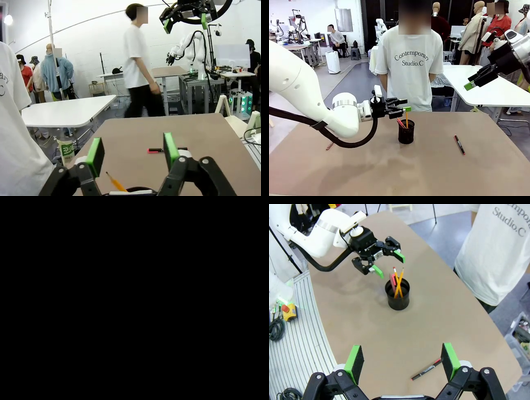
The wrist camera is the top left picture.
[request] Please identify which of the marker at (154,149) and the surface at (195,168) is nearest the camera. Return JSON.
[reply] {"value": "surface at (195,168)"}
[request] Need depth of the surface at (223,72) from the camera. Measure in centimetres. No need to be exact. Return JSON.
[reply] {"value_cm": 207}
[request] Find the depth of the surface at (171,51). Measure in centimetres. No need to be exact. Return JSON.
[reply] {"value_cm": 219}
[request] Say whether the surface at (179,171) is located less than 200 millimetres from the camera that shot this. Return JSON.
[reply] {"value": true}
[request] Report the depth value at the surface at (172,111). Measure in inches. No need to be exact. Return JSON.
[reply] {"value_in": 105}
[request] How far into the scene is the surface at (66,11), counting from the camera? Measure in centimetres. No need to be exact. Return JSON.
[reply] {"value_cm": 378}
